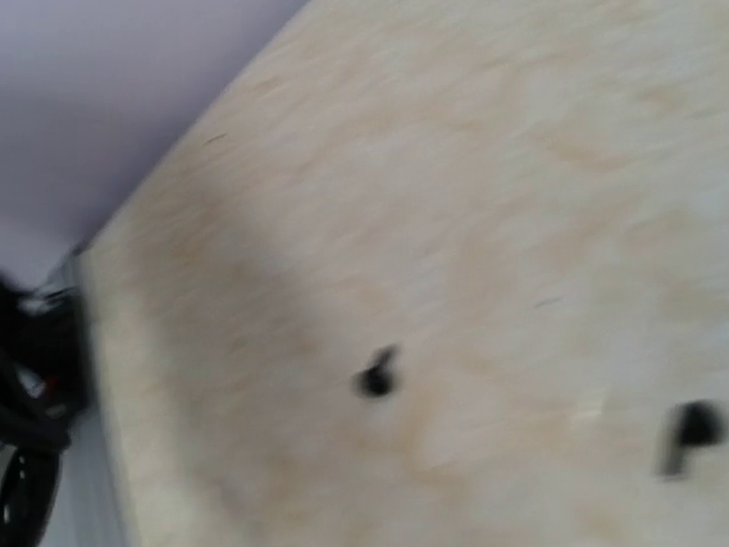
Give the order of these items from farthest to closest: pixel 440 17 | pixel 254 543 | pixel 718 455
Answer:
pixel 440 17, pixel 254 543, pixel 718 455

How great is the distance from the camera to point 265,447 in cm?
37.8

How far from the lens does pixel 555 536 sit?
24.6 cm

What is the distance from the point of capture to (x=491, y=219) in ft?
1.194

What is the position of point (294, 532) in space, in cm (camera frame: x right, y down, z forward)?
(-3.7, 13.6, 32.9)

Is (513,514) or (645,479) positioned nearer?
(645,479)

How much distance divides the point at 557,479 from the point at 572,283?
0.315 feet

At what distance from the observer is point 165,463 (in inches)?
16.93

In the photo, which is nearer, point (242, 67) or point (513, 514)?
point (513, 514)

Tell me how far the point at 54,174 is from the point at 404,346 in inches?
23.11

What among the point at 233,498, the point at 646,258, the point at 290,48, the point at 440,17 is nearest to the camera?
the point at 646,258

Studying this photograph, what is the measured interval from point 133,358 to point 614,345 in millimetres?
405

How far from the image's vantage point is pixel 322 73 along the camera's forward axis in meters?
0.607

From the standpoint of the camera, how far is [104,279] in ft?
2.215

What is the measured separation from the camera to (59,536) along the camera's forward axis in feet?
1.521

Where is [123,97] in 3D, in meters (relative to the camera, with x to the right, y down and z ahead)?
(-0.290, -0.212, 0.747)

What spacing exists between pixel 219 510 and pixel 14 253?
56.2 centimetres

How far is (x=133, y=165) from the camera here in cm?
78.9

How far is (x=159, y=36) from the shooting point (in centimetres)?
73.3

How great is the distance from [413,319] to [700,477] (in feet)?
0.579

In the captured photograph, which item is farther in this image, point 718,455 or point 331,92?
point 331,92

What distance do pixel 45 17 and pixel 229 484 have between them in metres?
0.578

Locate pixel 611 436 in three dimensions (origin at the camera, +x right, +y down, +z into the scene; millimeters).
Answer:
(101, 66, 254)
